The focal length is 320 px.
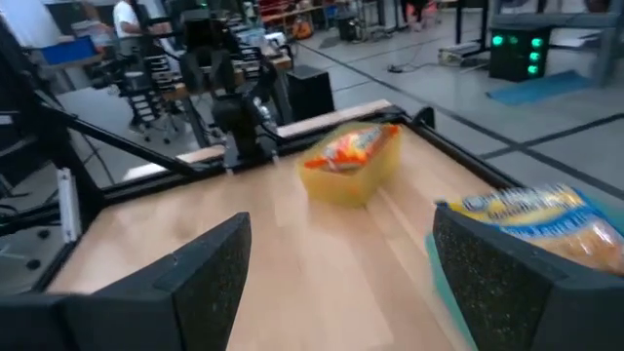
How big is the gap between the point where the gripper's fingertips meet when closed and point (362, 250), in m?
0.357

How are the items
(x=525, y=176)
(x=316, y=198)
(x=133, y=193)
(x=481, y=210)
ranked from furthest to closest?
1. (x=525, y=176)
2. (x=133, y=193)
3. (x=316, y=198)
4. (x=481, y=210)

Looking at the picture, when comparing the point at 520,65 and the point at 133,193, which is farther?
the point at 520,65

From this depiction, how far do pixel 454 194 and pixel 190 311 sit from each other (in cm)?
50.9

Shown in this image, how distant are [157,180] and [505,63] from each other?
3394 millimetres

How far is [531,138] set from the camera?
203.4 cm

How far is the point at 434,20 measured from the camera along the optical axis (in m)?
4.909

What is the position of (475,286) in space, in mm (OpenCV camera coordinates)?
(43, 29, 83)

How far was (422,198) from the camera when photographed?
20.38 inches

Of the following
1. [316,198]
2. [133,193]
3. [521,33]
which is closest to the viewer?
[316,198]

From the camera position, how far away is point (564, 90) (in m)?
2.582

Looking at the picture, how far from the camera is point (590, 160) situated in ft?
5.698

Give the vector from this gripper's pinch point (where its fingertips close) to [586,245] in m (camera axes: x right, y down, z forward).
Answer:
(0.218, 0.039, 0.152)

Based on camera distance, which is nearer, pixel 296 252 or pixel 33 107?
pixel 296 252

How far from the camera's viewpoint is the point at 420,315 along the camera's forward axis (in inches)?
13.48

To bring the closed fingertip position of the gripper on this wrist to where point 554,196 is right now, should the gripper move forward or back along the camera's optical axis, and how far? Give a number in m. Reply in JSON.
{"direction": "forward", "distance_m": 0.197}

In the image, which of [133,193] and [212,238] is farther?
[133,193]

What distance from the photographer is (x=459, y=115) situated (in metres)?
2.593

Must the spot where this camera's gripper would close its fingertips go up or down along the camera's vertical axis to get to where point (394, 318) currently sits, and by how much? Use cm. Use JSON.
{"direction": "down", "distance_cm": 13.8}

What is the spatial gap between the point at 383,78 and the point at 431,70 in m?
0.552

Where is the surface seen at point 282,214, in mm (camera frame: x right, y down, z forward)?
(-54, 69, 575)

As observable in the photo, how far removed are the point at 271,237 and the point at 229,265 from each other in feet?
1.469

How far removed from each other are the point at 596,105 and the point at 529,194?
2.687 meters

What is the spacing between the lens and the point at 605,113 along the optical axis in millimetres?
2113

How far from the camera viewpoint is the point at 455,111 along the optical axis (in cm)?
268.4

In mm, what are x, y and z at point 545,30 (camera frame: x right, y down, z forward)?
(2066, -1282, 2770)

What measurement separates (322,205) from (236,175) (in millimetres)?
274
